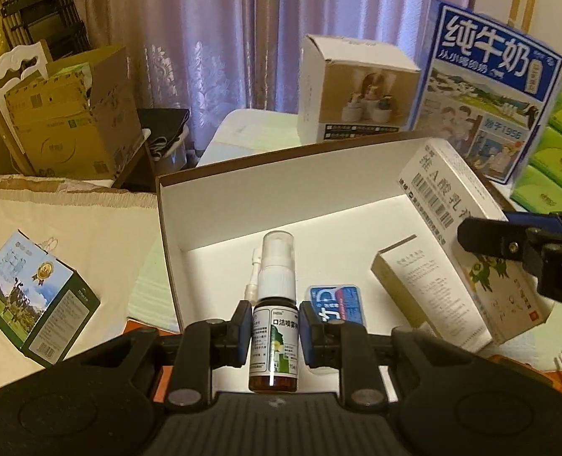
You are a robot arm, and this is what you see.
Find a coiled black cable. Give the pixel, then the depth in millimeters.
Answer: I don't see the coiled black cable anywhere in the frame.
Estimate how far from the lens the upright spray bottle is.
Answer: 134 mm, roughly.
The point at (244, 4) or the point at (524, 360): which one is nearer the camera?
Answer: Pretty sure it's the point at (524, 360).
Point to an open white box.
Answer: (284, 201)
